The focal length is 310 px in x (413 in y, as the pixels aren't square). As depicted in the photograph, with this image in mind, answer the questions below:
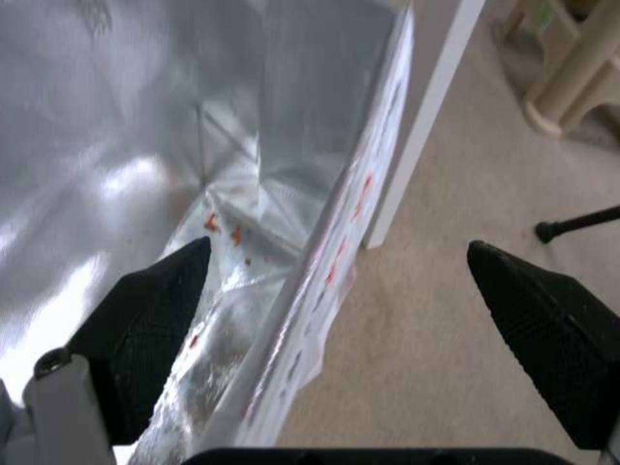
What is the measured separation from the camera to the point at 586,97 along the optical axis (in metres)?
0.646

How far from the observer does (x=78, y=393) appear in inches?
2.37

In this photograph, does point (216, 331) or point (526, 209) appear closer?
point (216, 331)

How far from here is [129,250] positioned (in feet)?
1.157

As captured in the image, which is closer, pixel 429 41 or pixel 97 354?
pixel 97 354

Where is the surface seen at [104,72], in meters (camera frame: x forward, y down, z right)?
(0.258, -0.101, -0.172)

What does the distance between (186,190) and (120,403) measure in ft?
1.189

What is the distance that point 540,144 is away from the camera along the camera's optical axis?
0.634m

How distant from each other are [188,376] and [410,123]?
306mm

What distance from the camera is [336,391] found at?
0.346 metres

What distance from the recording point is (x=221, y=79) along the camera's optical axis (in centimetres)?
32.2

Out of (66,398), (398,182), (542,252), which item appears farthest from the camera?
(542,252)

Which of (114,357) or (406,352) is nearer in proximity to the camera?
(114,357)

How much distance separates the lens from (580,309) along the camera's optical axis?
3.05 inches

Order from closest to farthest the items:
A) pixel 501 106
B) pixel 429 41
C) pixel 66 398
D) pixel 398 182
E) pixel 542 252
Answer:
pixel 66 398 < pixel 429 41 < pixel 398 182 < pixel 542 252 < pixel 501 106

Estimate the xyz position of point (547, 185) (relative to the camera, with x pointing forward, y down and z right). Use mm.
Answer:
(576, -67, 441)

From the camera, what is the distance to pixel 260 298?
14.89 inches

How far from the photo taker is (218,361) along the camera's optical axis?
1.104 ft

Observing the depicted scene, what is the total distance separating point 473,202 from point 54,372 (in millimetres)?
561

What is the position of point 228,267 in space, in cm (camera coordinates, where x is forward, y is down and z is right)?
(38.8, 3.1, -10.2)

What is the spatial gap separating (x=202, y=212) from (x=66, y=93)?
19.3cm

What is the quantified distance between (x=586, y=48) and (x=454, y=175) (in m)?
0.386

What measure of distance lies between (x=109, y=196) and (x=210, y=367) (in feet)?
0.550
